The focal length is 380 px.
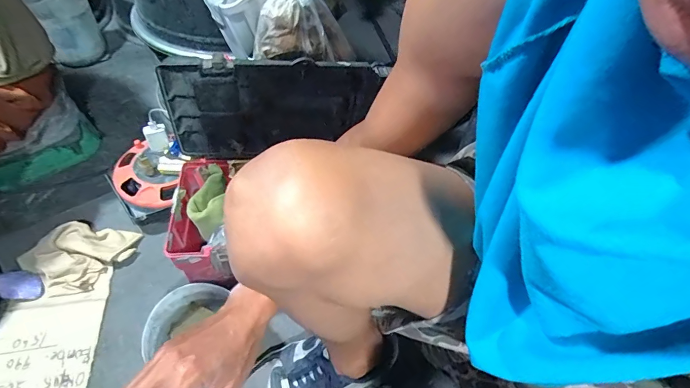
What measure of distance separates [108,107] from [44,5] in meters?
0.30

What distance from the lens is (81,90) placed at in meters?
1.00

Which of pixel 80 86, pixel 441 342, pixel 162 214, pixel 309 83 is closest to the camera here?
pixel 441 342

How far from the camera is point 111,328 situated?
2.114 ft

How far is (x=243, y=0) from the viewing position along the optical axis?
21.81 inches

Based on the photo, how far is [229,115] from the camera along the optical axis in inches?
24.54

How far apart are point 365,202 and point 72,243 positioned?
70.7cm

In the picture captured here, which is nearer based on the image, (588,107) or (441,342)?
(588,107)

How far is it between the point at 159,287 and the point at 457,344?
1.812 ft

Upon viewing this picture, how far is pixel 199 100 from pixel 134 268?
35.9 centimetres

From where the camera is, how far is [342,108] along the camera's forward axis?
2.138 ft

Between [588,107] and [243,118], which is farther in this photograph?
[243,118]

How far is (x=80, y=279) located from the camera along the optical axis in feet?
2.23

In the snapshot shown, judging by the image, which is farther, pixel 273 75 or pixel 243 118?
pixel 243 118

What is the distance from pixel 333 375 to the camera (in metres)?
0.53

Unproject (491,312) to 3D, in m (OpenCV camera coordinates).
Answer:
(0.106, 0.086, 0.285)

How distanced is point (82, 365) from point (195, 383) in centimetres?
41.2

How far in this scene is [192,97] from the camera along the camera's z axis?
1.940 feet

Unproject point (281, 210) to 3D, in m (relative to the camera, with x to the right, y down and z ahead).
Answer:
(-0.037, 0.009, 0.214)

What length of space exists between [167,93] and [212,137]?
0.360 feet

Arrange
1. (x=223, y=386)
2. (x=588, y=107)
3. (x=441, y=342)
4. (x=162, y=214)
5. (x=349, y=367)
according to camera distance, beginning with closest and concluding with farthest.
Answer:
(x=588, y=107)
(x=223, y=386)
(x=441, y=342)
(x=349, y=367)
(x=162, y=214)

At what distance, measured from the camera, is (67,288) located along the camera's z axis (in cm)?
67.0

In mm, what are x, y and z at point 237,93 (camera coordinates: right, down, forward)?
(-172, -160, 585)
